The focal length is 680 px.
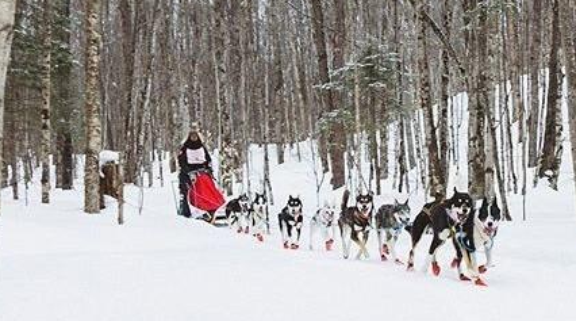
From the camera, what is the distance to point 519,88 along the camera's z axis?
27096 millimetres

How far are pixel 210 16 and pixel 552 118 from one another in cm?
1568

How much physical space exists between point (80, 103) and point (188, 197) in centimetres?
1707

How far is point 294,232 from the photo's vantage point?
1455cm

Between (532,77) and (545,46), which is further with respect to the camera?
(545,46)

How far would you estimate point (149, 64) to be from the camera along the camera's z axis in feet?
47.7

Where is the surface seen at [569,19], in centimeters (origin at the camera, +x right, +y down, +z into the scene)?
(601, -300, 1418)

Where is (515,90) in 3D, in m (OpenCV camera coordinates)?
(9.18, -2.83, 26.93)

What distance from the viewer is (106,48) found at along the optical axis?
113 ft

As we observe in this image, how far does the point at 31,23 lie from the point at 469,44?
1319 cm

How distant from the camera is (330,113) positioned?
21634 millimetres

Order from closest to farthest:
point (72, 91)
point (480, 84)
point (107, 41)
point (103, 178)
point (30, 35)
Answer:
point (480, 84)
point (103, 178)
point (30, 35)
point (72, 91)
point (107, 41)

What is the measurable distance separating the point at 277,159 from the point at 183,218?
25287mm

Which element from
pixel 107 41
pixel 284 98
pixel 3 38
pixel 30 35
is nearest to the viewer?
pixel 3 38

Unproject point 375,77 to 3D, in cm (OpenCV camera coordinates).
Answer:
(275, -260, 2125)

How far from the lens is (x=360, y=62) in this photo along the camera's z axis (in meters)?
21.1

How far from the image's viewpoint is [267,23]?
4554 cm

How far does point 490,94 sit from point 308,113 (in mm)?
27167

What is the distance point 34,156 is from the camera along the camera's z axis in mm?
47819

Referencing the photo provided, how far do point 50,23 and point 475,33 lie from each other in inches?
395

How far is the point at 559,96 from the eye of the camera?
21.8 m

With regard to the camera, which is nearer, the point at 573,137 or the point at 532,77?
the point at 573,137

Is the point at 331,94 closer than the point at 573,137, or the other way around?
the point at 573,137
